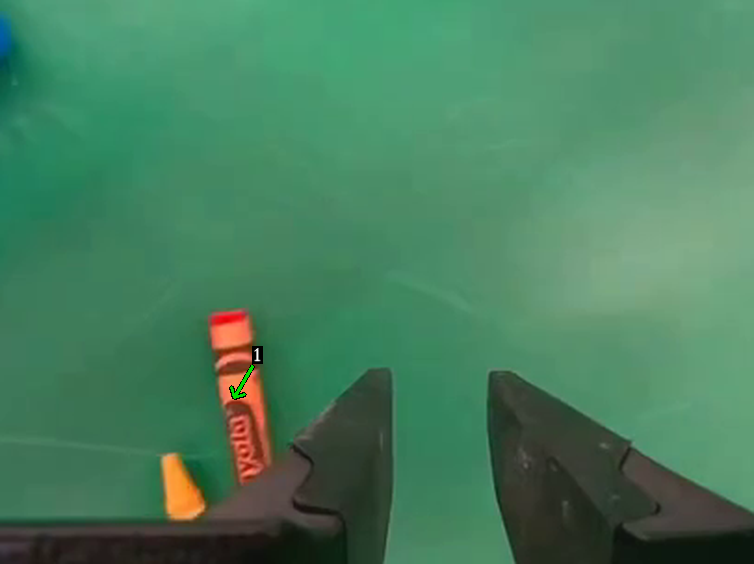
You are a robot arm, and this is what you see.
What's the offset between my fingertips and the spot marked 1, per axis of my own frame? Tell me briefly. Estimate: 4.6 cm to the left, 1.6 cm down and 2.6 cm forward.
